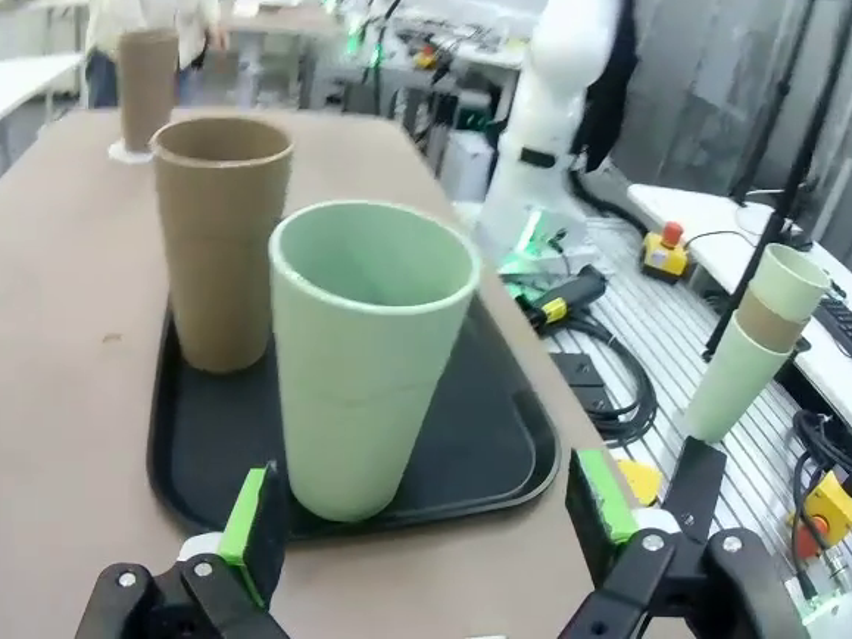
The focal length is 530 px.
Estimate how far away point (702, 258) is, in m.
0.877
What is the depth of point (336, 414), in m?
0.215
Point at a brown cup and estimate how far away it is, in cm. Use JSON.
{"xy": [221, 167], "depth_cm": 25.1}
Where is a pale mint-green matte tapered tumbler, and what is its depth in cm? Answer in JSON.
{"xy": [374, 281], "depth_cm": 26.1}
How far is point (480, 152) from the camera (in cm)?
183.9
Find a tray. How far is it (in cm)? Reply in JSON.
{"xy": [486, 455], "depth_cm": 33.4}
